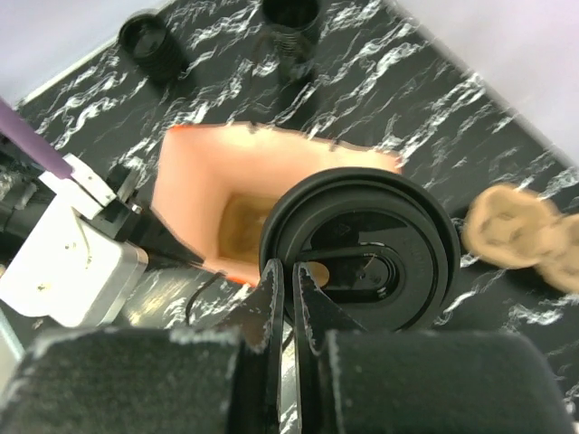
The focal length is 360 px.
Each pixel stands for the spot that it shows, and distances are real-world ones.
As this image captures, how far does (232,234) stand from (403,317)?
0.401 metres

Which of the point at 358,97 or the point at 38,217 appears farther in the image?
the point at 358,97

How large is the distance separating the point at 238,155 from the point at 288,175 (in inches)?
2.89

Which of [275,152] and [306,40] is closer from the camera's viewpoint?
[275,152]

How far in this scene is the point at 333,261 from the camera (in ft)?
0.521

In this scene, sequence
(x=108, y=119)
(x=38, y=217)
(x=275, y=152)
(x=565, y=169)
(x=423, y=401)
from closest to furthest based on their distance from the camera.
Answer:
1. (x=423, y=401)
2. (x=38, y=217)
3. (x=275, y=152)
4. (x=565, y=169)
5. (x=108, y=119)

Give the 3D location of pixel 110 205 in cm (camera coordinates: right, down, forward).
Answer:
(-8.5, -0.7, 16.4)

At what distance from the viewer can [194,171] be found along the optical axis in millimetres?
376

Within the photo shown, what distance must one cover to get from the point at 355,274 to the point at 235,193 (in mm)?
394

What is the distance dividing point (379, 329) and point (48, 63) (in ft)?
2.706

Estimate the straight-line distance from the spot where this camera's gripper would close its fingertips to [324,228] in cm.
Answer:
2.3

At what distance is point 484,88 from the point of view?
60.4cm

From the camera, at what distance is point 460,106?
600 millimetres

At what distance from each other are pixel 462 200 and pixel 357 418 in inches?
23.40

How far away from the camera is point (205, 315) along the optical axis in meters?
0.550

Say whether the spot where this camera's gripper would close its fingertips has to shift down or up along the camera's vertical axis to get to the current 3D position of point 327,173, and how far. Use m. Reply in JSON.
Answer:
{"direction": "up", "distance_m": 0.040}

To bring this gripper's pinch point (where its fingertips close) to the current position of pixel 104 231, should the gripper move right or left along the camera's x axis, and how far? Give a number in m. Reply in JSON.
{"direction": "left", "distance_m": 0.083}

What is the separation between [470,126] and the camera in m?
0.591

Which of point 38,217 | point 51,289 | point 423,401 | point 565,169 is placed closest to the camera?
point 423,401

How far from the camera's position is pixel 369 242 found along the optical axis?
154mm

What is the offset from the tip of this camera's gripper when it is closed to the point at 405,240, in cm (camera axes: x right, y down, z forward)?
(5.0, -1.1, 0.3)

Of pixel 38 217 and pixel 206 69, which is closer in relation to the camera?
pixel 38 217

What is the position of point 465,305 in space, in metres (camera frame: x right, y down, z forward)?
(0.259, 0.127, 0.528)

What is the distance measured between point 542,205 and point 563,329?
18.8 centimetres

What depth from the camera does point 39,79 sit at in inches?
27.63

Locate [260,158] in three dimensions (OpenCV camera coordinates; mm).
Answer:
(-37, -71, 404)

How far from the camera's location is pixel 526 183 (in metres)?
0.564
